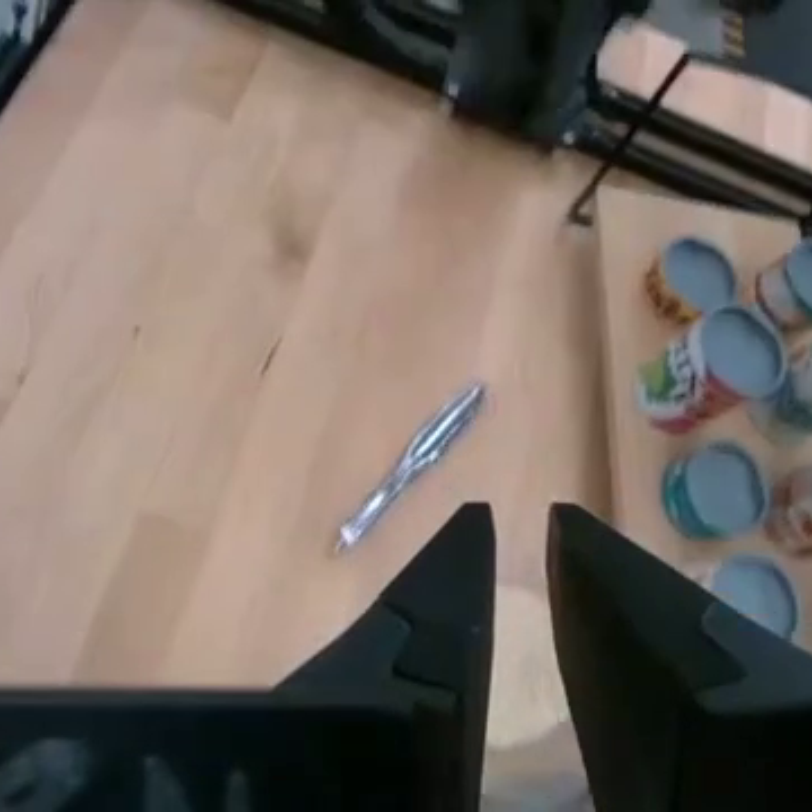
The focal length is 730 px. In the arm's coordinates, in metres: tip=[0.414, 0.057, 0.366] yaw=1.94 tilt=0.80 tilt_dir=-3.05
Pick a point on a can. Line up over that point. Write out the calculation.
Can: pixel (716, 368)
Where the gripper would land: (295, 664)
Gap right in the image ≈ 0.234 m
Gap up in the image ≈ 0.171 m
Image right, in the arm's axes = (cos(yaw), sin(yaw)) = (cos(1.94), sin(1.94)) = (-0.361, 0.933)
Image up, in the arm's axes = (-sin(yaw), cos(yaw)) = (-0.933, -0.361)
Move = gap right * image right + gap up * image up = 0.234 * (-0.361, 0.933) + 0.171 * (-0.933, -0.361) = (-0.244, 0.157) m
New position = tip + move = (0.414, 0.057) + (-0.244, 0.157) = (0.170, 0.214) m
Length of the move = sqrt((-0.244)^2 + 0.157^2) = 0.290 m
Lined up to begin with (within 0.02 m)? 0.290 >= 0.02, so no
